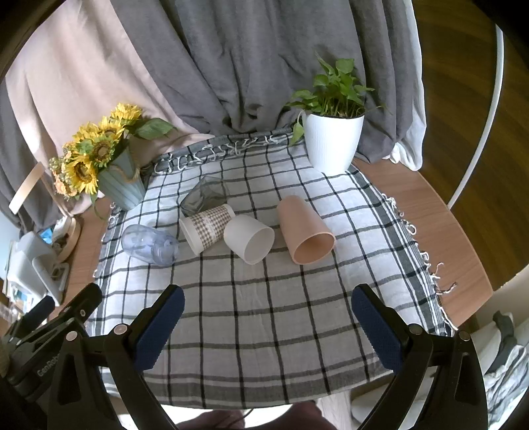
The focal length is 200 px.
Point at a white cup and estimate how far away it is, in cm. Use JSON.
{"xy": [247, 236], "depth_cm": 30.3}
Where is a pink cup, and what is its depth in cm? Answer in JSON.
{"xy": [298, 223], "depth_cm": 31.1}
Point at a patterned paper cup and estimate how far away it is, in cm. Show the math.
Position in the image: (202, 229)
Edge pixels: (185, 238), (234, 214)
Size in pixels = √((234 - 185)² + (238 - 214)²) = 55 px
Real size ≈ 9.7 cm
Depth = focal length × real size / size in pixels = 200 × 9.7 / 55 = 35.3 cm
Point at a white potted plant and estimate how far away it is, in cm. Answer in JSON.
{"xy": [331, 127], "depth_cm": 35.4}
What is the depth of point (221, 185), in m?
0.477
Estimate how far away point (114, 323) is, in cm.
28.7
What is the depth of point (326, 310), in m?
0.282
